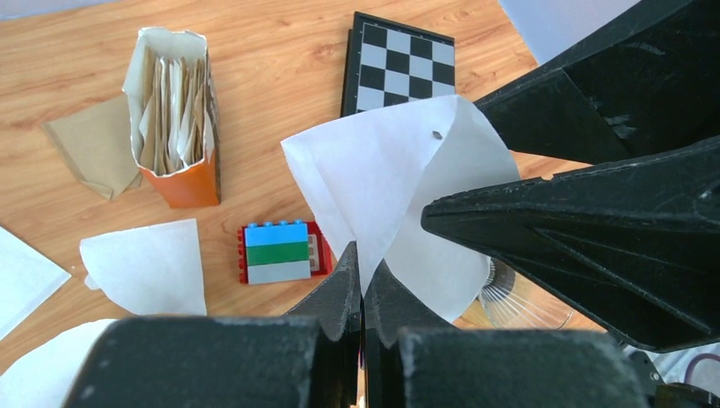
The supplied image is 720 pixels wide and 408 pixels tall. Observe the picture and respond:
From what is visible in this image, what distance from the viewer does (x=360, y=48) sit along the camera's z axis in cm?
50.9

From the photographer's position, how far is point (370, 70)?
0.50 m

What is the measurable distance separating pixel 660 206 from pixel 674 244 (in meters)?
0.02

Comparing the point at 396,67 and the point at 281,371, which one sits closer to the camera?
the point at 281,371

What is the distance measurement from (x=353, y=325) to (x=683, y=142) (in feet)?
0.41

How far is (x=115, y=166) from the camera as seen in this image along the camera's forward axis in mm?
414

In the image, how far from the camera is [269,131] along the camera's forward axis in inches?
18.84

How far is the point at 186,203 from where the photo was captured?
0.41m

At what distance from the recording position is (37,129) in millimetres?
405

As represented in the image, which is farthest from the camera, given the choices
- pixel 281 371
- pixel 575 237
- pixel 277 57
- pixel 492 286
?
pixel 277 57

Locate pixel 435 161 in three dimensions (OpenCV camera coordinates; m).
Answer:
(0.022, -0.015, 0.118)

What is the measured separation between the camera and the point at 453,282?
0.14 m

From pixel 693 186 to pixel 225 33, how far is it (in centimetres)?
55.5

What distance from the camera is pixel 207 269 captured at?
1.352 feet

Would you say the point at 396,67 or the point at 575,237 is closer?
the point at 575,237

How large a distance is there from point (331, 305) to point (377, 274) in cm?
2.6

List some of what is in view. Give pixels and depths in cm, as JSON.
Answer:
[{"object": "filter", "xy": [381, 178], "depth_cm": 12.0}, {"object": "dripper", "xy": [518, 298], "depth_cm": 33.4}]

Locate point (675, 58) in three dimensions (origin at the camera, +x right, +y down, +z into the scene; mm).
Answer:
(84, -41, 99)
